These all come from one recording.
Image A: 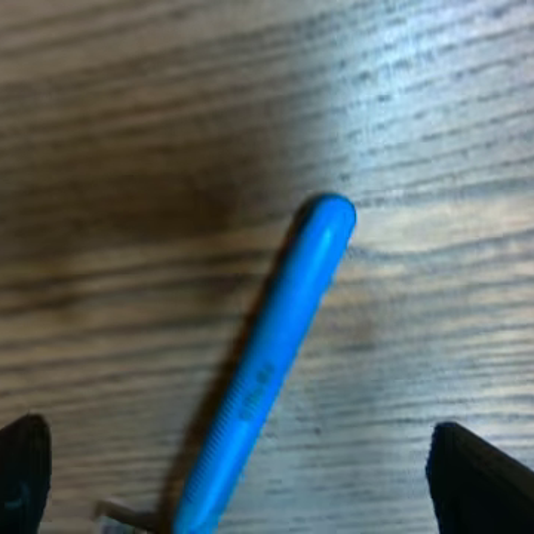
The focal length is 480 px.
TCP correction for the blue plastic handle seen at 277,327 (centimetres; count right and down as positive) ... (+1, -1)
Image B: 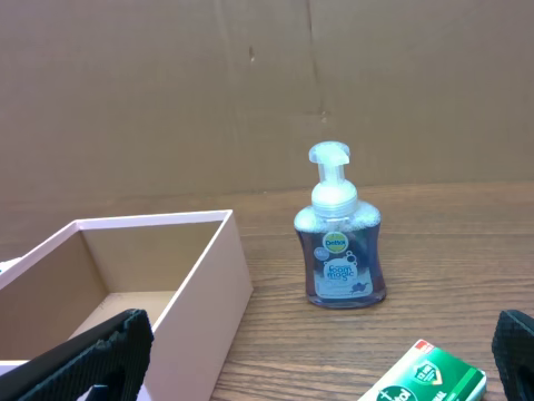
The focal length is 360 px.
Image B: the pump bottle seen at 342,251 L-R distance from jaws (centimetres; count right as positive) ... +2
